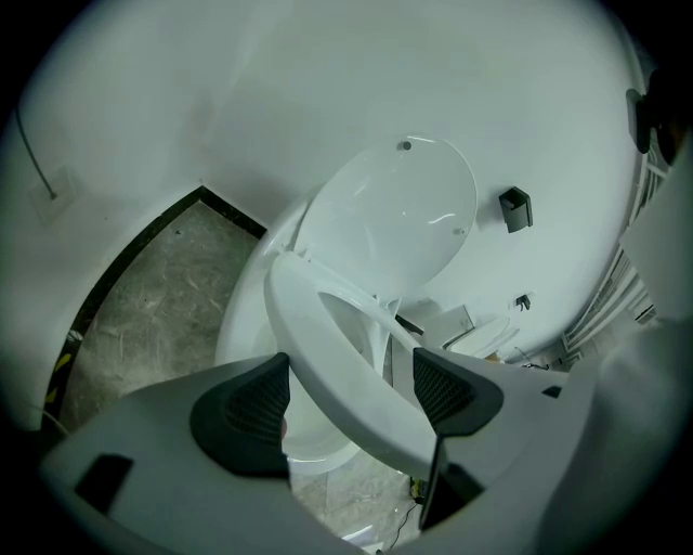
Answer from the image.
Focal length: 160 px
Query: the depth at pixel (443, 263)? Use millimeters.
Result: About 410 mm.
Query: From where this photo was taken, how far away is pixel (423, 139)? Use millimeters.
Result: 230 mm or so.
Query: For this image, determine the depth of pixel (497, 253). Use millimeters.
Result: About 741 mm.
